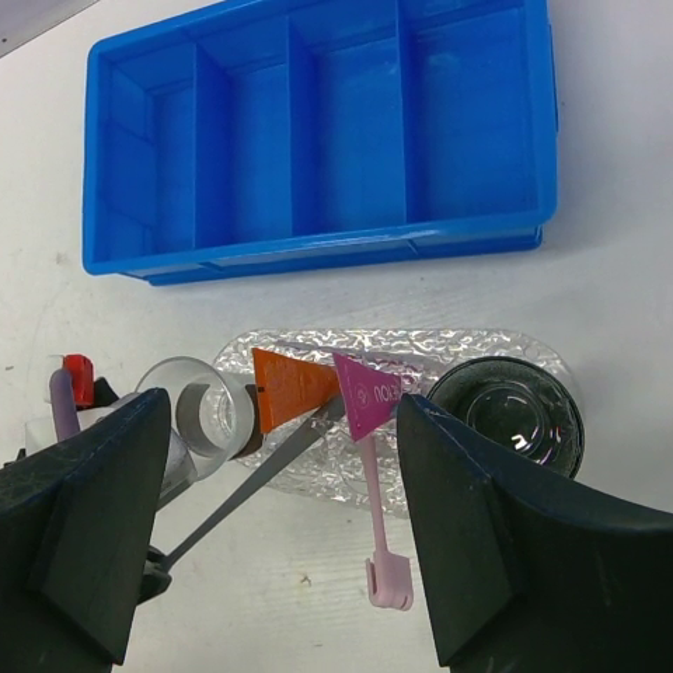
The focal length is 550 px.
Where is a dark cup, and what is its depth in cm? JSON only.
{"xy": [505, 414], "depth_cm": 36.0}
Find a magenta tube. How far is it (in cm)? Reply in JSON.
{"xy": [368, 393], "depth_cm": 30.0}
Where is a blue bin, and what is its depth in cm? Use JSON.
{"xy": [323, 139], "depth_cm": 45.5}
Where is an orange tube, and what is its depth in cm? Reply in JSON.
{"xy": [288, 386], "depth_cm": 31.9}
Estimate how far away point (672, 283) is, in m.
0.360
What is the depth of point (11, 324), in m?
0.584
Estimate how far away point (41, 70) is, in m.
0.598
